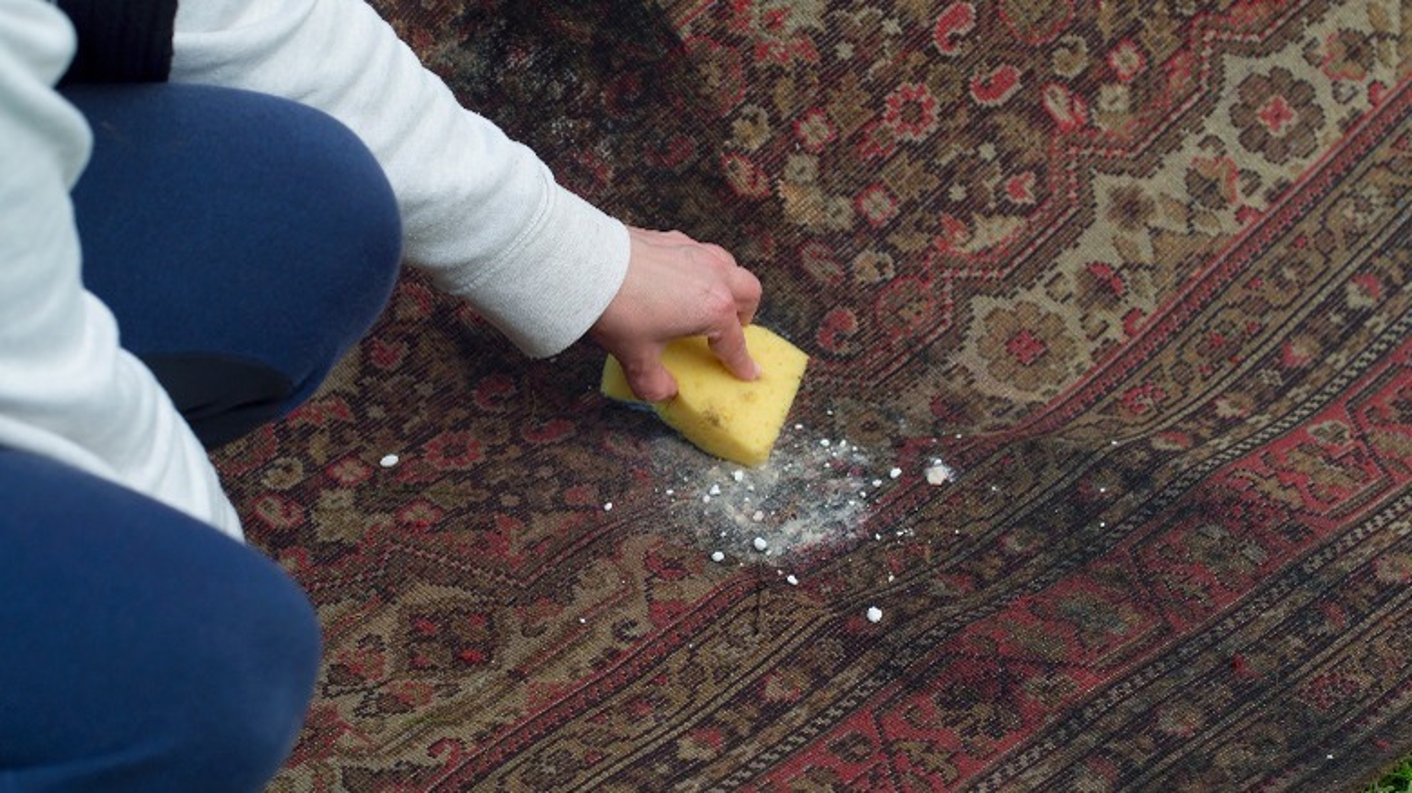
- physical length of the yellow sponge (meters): 0.10
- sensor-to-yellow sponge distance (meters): 1.22
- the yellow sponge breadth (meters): 0.07
